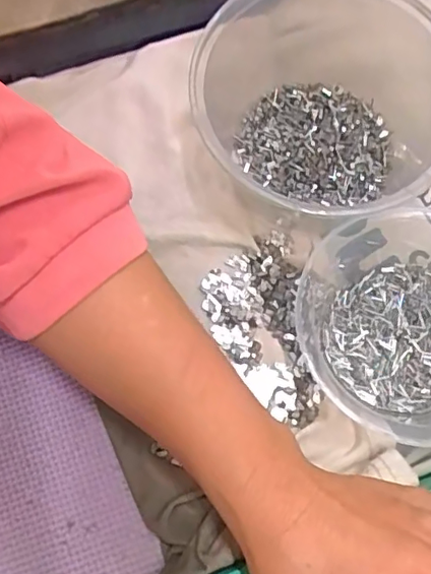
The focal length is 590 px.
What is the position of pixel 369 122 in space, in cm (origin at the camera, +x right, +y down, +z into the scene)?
(9.7, -10.4, 36.7)

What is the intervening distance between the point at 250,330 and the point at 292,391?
4.1 cm

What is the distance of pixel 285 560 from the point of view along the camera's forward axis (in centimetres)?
21.5

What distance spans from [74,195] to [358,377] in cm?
17.7

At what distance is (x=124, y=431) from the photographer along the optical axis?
327 mm

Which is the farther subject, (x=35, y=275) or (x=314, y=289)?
(x=314, y=289)

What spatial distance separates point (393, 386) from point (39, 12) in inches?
11.97

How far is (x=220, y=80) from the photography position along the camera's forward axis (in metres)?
0.370

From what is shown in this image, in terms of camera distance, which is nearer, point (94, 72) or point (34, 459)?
point (34, 459)

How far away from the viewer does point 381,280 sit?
0.339 meters

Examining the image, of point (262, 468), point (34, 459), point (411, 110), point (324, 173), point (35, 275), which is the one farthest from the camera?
point (411, 110)

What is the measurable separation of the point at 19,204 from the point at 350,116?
212 mm

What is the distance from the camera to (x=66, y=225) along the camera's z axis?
0.841 feet

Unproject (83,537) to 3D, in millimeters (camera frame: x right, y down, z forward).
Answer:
(-70, 134, 313)

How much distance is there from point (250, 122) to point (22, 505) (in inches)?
10.31

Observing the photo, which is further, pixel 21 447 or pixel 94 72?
pixel 94 72

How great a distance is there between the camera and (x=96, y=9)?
36.9 cm

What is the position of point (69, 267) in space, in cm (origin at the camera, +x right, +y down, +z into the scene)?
(-6.3, -0.8, 25.6)

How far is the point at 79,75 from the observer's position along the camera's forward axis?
0.385 meters

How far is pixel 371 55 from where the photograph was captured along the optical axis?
0.369 meters

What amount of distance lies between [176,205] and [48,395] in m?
0.134

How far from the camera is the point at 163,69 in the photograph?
0.375 metres

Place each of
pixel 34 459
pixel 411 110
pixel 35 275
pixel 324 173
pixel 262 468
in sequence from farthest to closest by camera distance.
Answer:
pixel 411 110 → pixel 324 173 → pixel 34 459 → pixel 35 275 → pixel 262 468
